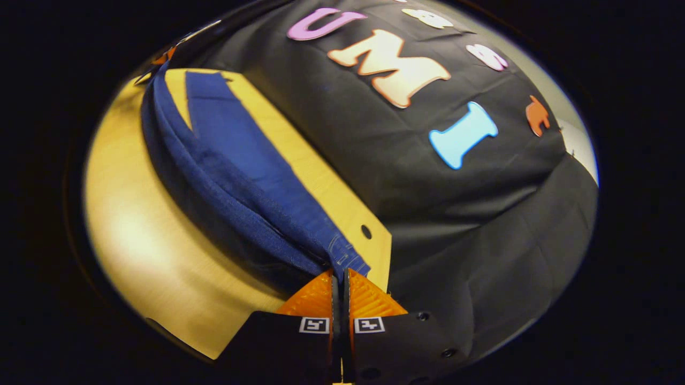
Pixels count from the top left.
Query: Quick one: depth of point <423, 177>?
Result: 0.539 metres.
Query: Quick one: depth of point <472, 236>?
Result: 0.600 metres.
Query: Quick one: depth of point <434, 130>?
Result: 0.466 metres.
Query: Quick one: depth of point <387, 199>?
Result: 0.614 metres.
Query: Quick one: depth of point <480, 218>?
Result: 0.578 metres.
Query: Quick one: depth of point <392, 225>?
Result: 0.691 metres.
